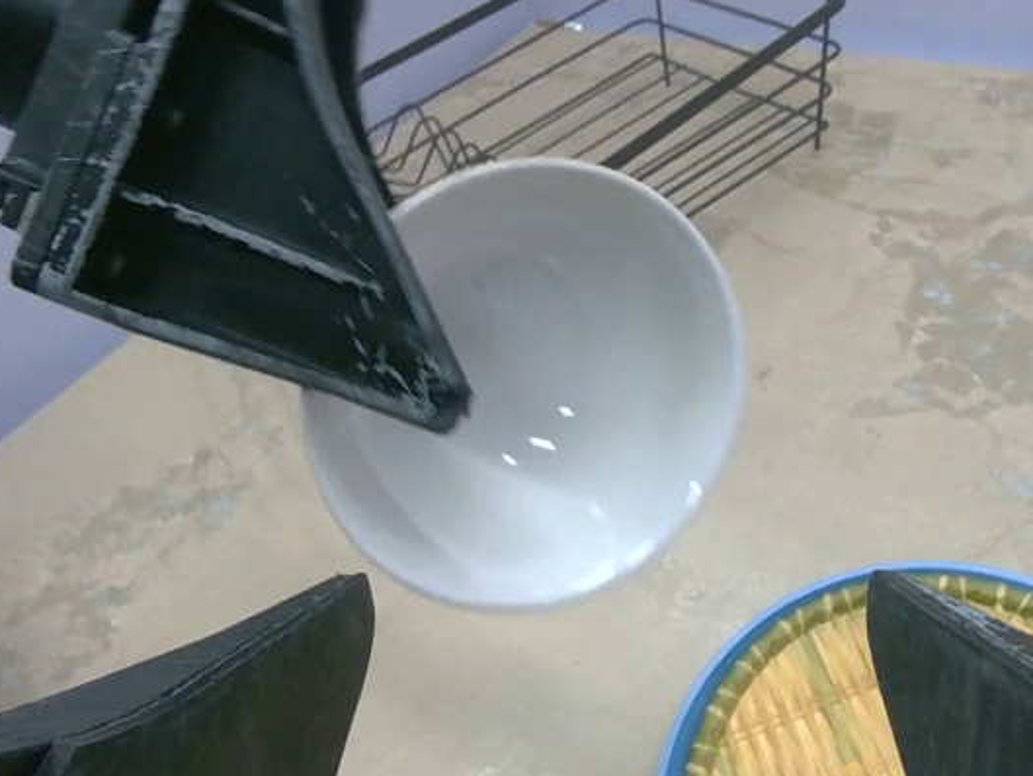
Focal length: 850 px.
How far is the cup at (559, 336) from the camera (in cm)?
20.7
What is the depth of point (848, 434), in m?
0.425
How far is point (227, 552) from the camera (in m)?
0.478
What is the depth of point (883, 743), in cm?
30.8
